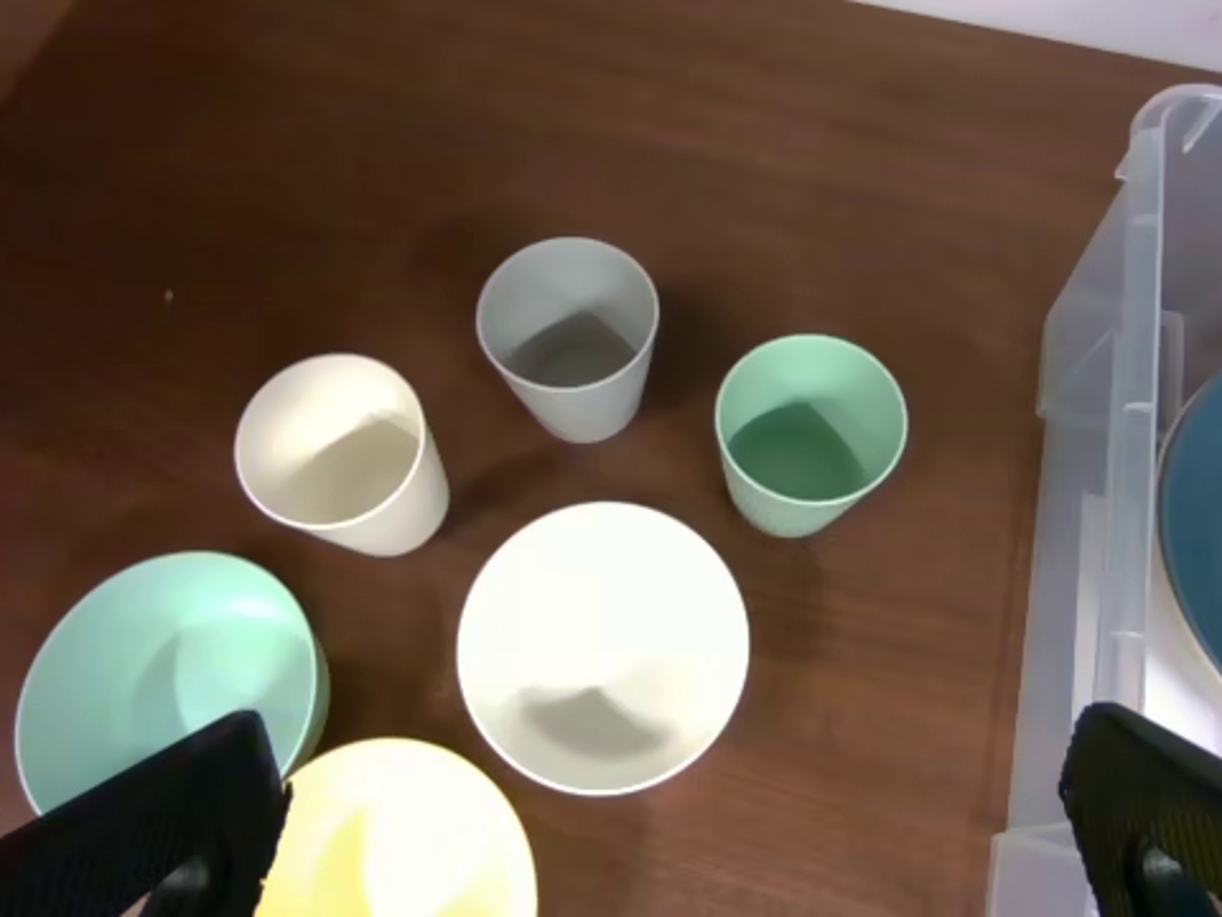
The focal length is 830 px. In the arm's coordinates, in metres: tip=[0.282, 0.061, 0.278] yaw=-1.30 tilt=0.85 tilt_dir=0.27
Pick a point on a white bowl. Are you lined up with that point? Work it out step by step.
White bowl: at (607, 645)
Where the gripper would land if lowered vertically: (677, 792)
Offset right in the image ≈ -0.033 m
Offset up in the image ≈ 0.063 m
Image right, in the arm's axes = (cos(yaw), sin(yaw)) = (cos(-1.30), sin(-1.30)) = (0.267, -0.964)
Image up, in the arm's axes = (-sin(yaw), cos(yaw)) = (0.964, 0.267)
Move = offset right · image right + offset up · image up = -0.033 · (0.267, -0.964) + 0.063 · (0.964, 0.267) = (0.052, 0.049) m
Target = tip + move = (0.282, 0.061) + (0.052, 0.049) = (0.334, 0.110) m
Length of the move = √(0.052² + 0.049²) = 0.071 m
Lined up (within 0.02 m)? 0.071 ≥ 0.02, so no
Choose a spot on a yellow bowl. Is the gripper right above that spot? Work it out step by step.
Yellow bowl: at (403, 829)
Where the gripper would land if lowered vertically: (677, 792)
Offset right in the image ≈ -0.118 m
Offset up in the image ≈ -0.016 m
Image right, in the arm's axes = (cos(yaw), sin(yaw)) = (cos(-1.30), sin(-1.30)) = (0.267, -0.964)
Image up, in the arm's axes = (-sin(yaw), cos(yaw)) = (0.964, 0.267)
Move = offset right · image right + offset up · image up = -0.118 · (0.267, -0.964) + (-0.016) · (0.964, 0.267) = (-0.047, 0.109) m
Target = tip + move = (0.282, 0.061) + (-0.047, 0.109) = (0.235, 0.170) m
Length of the move = √((-0.047)² + 0.109²) = 0.119 m
Lined up (within 0.02 m)? 0.119 ≥ 0.02, so no
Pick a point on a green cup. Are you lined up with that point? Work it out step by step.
Green cup: at (808, 434)
Where the gripper would land if lowered vertically: (677, 792)
Offset right in the image ≈ 0.064 m
Offset up in the image ≈ 0.166 m
Image right, in the arm's axes = (cos(yaw), sin(yaw)) = (cos(-1.30), sin(-1.30)) = (0.267, -0.964)
Image up, in the arm's axes = (-sin(yaw), cos(yaw)) = (0.964, 0.267)
Move = offset right · image right + offset up · image up = 0.064 · (0.267, -0.964) + 0.166 · (0.964, 0.267) = (0.177, -0.017) m
Target = tip + move = (0.282, 0.061) + (0.177, -0.017) = (0.459, 0.044) m
Length of the move = √(0.177² + (-0.017)²) = 0.178 m
Lined up (within 0.02 m)? 0.178 ≥ 0.02, so no
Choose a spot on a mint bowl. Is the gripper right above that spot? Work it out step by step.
Mint bowl: at (166, 689)
Where the gripper would land if lowered vertically: (677, 792)
Offset right in the image ≈ -0.235 m
Offset up in the image ≈ 0.040 m
Image right, in the arm's axes = (cos(yaw), sin(yaw)) = (cos(-1.30), sin(-1.30)) = (0.267, -0.964)
Image up, in the arm's axes = (-sin(yaw), cos(yaw)) = (0.964, 0.267)
Move = offset right · image right + offset up · image up = -0.235 · (0.267, -0.964) + 0.040 · (0.964, 0.267) = (-0.024, 0.237) m
Target = tip + move = (0.282, 0.061) + (-0.024, 0.237) = (0.258, 0.298) m
Length of the move = √((-0.024)² + 0.237²) = 0.238 m
Lined up (within 0.02 m)? 0.238 ≥ 0.02, so no
